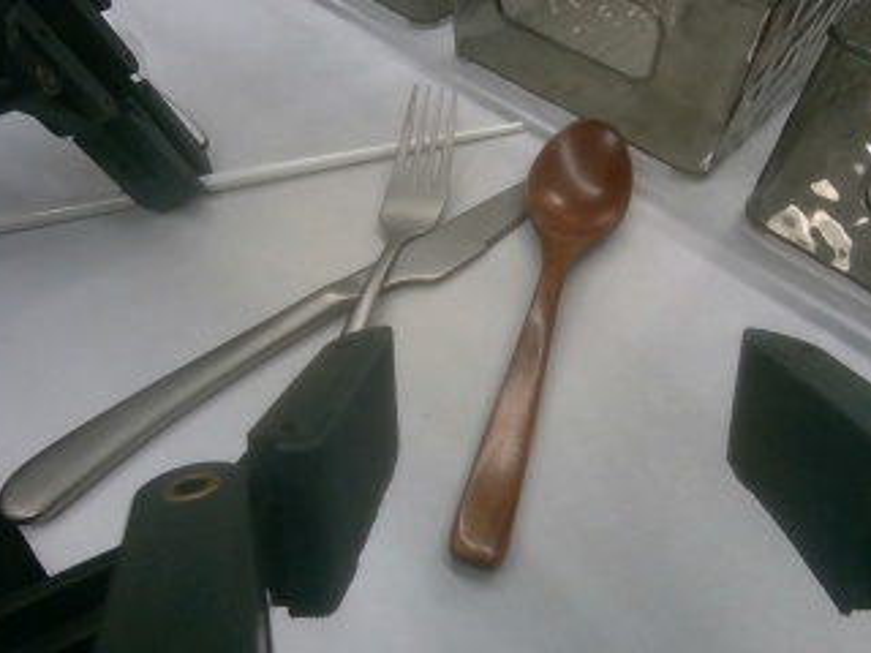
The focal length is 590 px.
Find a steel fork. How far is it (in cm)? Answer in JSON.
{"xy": [420, 170], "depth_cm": 24.6}
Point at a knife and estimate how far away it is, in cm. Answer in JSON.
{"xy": [53, 480], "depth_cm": 16.1}
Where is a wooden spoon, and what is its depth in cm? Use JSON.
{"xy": [581, 170], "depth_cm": 22.7}
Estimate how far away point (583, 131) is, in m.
0.237
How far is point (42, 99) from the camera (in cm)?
16.9
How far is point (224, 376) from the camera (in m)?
0.184
